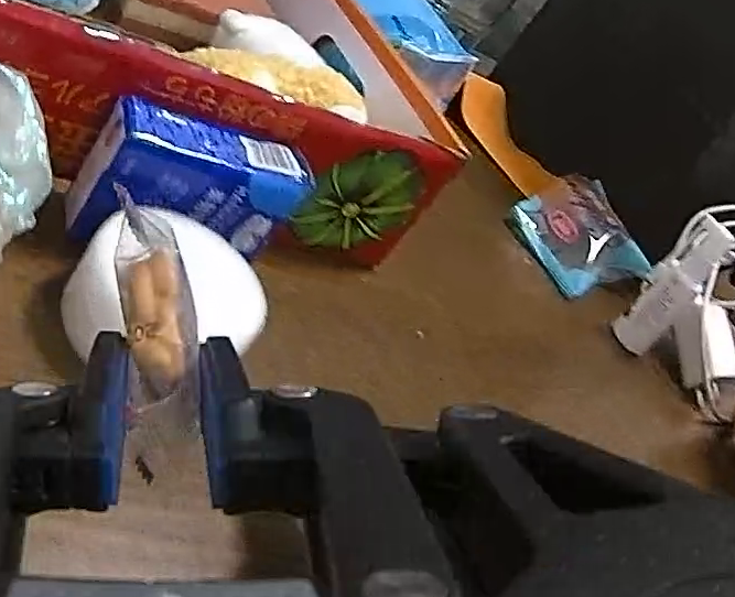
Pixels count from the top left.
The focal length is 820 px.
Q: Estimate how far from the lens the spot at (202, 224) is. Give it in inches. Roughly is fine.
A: 11in, roughly.
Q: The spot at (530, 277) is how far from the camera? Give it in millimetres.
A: 490mm.
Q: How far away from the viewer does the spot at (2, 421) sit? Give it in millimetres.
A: It's 94mm away.
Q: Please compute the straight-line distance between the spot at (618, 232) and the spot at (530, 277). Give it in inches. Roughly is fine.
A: About 4in apart.
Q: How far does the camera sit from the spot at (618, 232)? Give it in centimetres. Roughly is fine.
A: Maybe 54cm.
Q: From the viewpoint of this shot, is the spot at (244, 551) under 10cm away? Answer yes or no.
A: no
